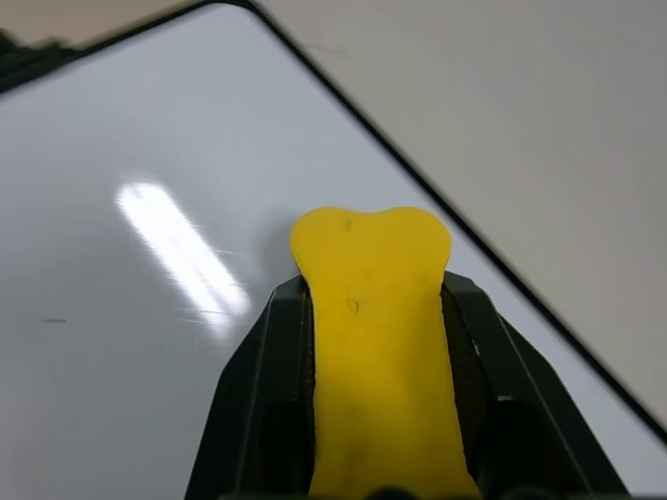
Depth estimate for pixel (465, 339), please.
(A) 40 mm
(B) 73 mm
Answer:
(B) 73 mm
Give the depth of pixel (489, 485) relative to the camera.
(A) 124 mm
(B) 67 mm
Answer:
(B) 67 mm
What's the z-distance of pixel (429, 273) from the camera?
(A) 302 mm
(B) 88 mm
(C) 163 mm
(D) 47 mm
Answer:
(B) 88 mm
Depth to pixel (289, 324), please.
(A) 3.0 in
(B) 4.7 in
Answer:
(A) 3.0 in
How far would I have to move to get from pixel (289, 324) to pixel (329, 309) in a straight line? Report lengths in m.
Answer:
0.011 m
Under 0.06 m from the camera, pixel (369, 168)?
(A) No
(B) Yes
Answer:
(A) No
